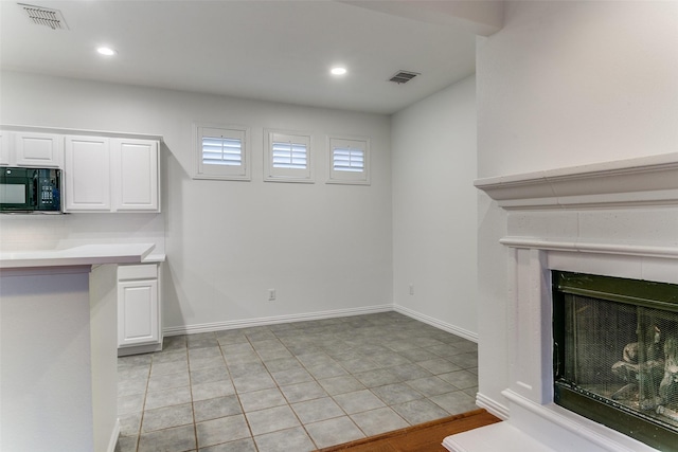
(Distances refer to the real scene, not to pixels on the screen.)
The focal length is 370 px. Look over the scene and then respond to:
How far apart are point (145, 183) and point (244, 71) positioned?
5.03ft

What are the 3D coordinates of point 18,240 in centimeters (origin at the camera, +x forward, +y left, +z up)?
(357, 310, -14)

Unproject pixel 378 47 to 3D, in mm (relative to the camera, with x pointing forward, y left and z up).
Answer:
(3191, -344, 1548)

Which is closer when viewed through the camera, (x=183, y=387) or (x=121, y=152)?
(x=183, y=387)

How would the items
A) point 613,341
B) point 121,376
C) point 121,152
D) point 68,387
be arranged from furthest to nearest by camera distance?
point 121,152
point 121,376
point 613,341
point 68,387

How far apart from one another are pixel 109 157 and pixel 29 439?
9.56ft

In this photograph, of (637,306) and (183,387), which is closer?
(637,306)

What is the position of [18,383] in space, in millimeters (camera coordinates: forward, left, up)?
(1419, 1232, -607)

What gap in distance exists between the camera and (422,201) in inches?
182

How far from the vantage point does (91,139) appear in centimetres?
363

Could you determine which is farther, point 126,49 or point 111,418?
point 126,49

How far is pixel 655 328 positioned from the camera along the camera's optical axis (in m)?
1.59

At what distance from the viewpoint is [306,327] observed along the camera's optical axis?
14.6ft

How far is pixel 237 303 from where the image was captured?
446 cm

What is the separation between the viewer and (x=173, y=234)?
4.18 metres

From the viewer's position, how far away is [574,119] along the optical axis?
186cm

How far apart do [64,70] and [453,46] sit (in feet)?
12.2

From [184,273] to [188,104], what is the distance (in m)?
1.95

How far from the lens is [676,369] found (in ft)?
5.01

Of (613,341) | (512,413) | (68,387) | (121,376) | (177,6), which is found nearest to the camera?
(68,387)

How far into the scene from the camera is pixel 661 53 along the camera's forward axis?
60.0 inches

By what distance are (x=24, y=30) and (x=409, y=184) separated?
405 centimetres

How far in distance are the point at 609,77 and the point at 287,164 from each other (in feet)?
11.7
